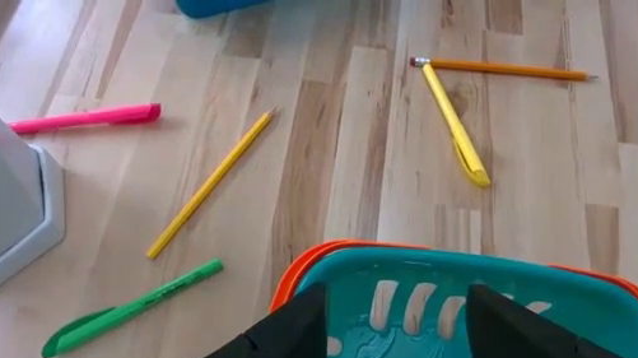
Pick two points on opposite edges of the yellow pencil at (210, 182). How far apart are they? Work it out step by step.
Actual size ≈ 16.7 cm
Edge pixels: (149, 257), (271, 110)
Size in the image = sqrt((271 - 149)^2 + (257 - 110)^2) = 191 px
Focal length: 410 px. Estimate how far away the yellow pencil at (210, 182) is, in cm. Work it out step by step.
Distance = focal length * actual size / size in the image = 410 * 16.7 / 191 = 35.8 cm
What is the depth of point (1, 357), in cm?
30.5
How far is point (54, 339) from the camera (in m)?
0.309
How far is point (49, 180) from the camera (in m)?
0.331
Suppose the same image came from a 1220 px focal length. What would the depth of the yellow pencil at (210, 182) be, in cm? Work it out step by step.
Distance = focal length * actual size / size in the image = 1220 * 16.7 / 191 = 106.7 cm
